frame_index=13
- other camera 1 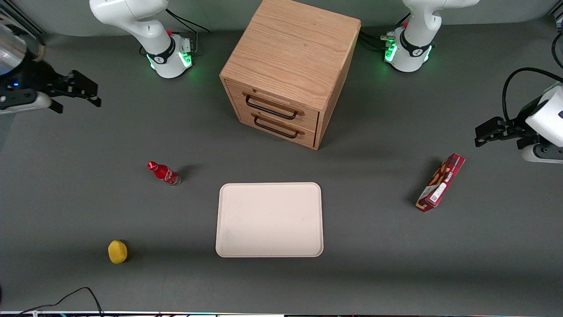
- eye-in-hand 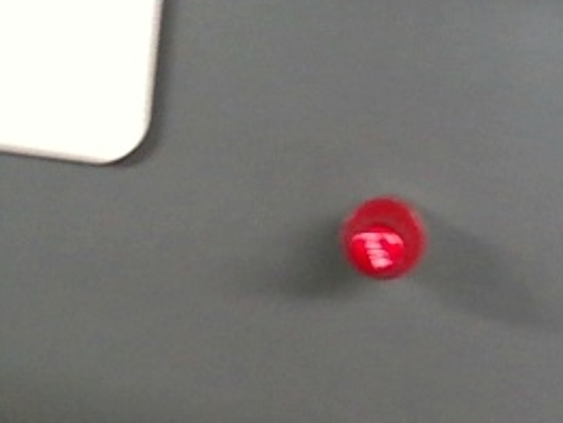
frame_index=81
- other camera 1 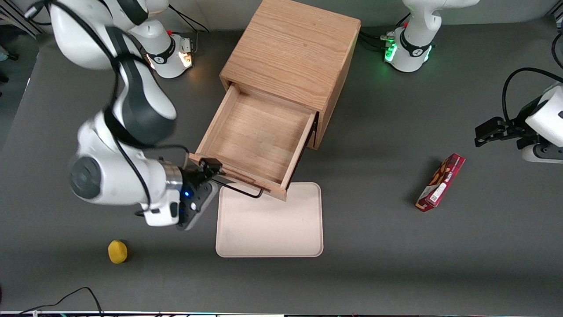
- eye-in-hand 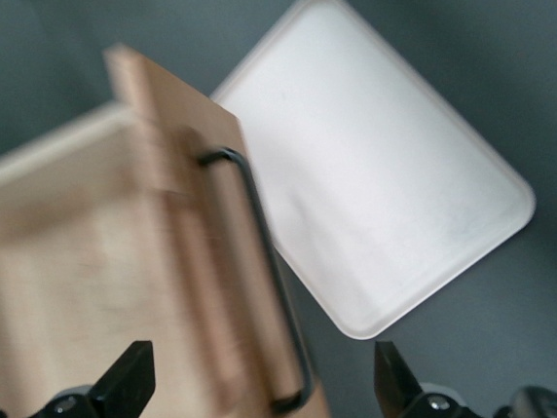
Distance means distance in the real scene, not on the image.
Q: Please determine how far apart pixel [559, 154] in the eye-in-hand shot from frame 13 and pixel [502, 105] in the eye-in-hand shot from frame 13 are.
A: It comes to 5.6 centimeters.
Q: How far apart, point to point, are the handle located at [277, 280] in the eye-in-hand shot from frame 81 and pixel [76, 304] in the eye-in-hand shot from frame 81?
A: Just about 21.5 centimeters.
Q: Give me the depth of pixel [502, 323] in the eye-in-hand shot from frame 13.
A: 60.9 centimeters from the camera.
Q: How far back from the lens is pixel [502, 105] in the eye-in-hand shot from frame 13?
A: 60.3 centimeters or so.
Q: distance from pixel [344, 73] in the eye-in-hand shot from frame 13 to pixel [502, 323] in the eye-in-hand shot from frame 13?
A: Roughly 22.1 centimeters in a straight line.
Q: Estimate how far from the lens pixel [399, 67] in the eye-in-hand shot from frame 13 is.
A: I'd estimate 61.5 centimeters.
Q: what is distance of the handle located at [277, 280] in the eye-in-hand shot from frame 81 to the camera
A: Approximately 24.8 centimeters.
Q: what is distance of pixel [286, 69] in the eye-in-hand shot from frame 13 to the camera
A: 62.8 centimeters from the camera.
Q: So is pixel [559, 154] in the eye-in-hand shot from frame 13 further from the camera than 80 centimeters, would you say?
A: No.
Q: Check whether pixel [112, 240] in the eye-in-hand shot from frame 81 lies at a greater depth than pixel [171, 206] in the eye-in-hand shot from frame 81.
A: Yes.
